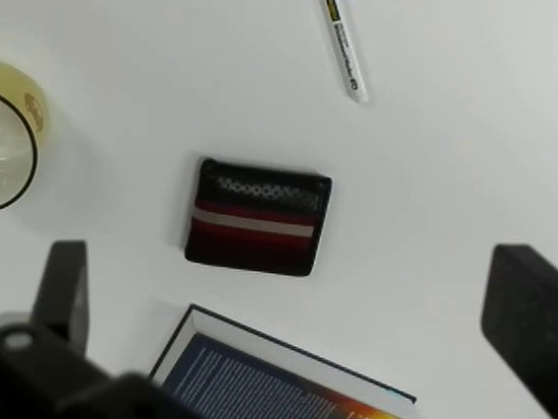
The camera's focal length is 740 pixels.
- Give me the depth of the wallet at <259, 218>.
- Around 608 mm
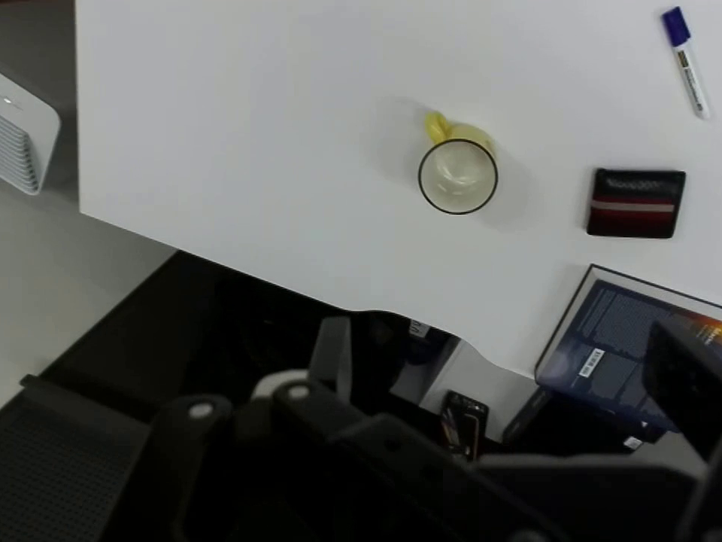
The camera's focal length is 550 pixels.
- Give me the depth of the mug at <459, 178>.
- Around 735 mm
